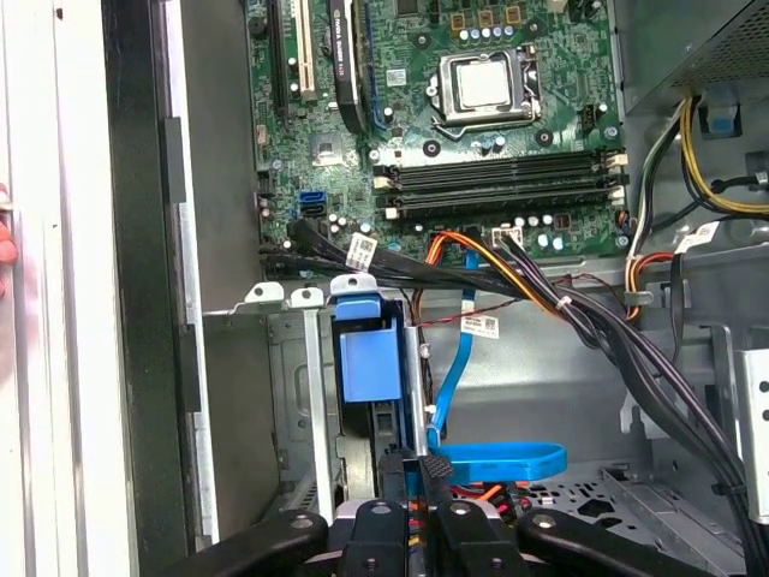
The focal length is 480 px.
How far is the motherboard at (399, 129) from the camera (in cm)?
32.5
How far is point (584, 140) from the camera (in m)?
0.318
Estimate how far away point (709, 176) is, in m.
0.321
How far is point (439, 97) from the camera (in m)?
0.322
